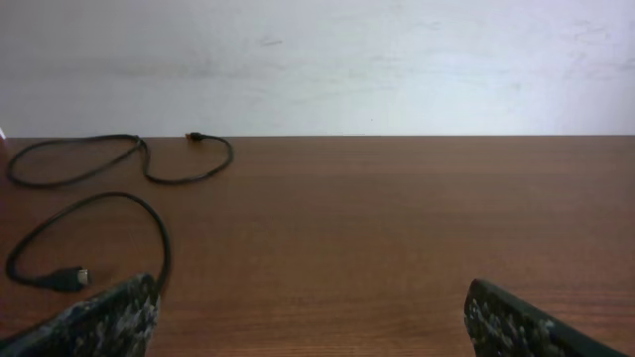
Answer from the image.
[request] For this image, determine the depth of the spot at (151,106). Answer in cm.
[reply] About 57.6 cm
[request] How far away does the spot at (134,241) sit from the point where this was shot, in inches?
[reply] About 14.1 in
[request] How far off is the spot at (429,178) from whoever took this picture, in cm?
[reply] About 48.3 cm
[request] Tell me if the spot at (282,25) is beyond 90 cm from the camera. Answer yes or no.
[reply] No
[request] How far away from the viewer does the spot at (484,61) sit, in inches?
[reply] About 22.0 in
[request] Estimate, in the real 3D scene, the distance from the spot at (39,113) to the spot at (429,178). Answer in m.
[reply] About 0.687 m
